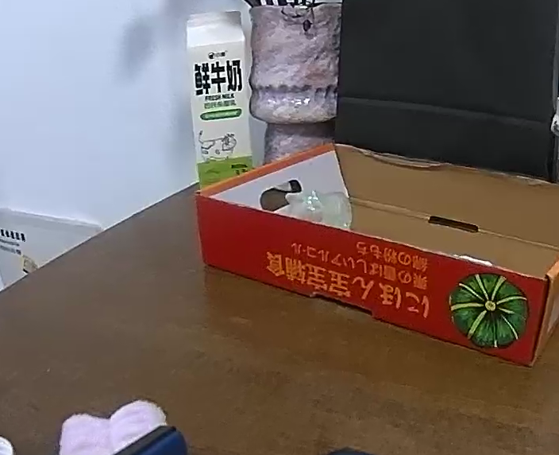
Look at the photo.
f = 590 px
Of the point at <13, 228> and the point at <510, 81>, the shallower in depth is the point at <510, 81>.
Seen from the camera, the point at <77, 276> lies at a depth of 565 mm.
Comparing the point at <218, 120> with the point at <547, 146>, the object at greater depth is the point at <218, 120>.
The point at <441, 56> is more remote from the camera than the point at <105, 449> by 357 mm.
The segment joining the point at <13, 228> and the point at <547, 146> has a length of 1157 mm.
